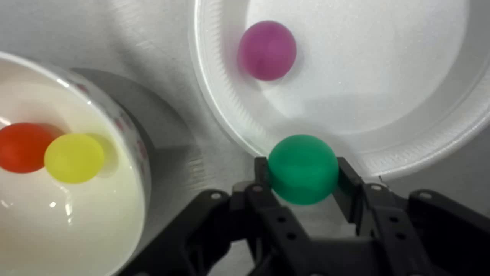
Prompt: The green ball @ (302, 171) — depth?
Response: 14.7 centimetres.

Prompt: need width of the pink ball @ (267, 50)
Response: 4.1 centimetres.

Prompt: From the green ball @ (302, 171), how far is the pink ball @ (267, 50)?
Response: 8.8 centimetres.

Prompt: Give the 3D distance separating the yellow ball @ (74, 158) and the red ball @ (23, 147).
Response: 3.7 centimetres.

